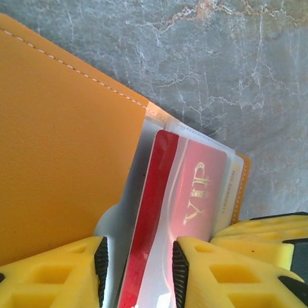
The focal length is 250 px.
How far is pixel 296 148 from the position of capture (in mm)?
246

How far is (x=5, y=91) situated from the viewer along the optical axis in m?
0.063

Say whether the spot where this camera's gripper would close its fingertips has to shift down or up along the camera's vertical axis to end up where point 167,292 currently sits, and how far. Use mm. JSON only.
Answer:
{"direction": "down", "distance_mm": 27}

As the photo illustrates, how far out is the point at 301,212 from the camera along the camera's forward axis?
0.520 ft

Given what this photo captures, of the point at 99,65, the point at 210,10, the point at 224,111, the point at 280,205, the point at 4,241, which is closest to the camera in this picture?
the point at 4,241

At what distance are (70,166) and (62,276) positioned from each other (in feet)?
0.105

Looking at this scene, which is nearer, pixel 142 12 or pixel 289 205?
pixel 142 12

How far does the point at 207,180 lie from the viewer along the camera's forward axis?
0.124 meters

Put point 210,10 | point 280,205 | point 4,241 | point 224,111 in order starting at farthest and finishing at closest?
point 280,205 → point 224,111 → point 210,10 → point 4,241

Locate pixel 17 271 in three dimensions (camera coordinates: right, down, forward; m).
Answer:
(-0.036, 0.031, 0.063)

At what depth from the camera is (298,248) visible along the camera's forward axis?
0.108 metres

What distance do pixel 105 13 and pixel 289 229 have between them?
12.8cm

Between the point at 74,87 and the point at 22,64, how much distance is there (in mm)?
16

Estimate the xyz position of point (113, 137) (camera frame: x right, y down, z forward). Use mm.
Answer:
(-14, -6, 88)

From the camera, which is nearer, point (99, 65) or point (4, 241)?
point (4, 241)

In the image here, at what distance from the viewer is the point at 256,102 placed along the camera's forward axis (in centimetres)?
17.9

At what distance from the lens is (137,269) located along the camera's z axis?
98 mm

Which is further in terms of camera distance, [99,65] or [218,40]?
[218,40]

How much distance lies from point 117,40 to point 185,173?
6.0 centimetres

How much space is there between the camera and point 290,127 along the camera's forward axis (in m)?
0.231

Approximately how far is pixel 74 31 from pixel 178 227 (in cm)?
8.8

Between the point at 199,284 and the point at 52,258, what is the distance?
41 millimetres

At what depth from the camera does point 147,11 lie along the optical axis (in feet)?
0.336

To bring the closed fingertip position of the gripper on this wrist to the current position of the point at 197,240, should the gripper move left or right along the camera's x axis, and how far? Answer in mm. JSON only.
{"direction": "right", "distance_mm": 20}

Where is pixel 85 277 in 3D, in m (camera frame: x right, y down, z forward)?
(-0.018, 0.032, 0.063)

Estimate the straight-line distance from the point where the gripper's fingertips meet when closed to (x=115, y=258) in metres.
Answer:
0.012

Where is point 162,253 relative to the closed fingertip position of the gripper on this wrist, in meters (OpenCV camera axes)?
(0.009, 0.007, 0.014)
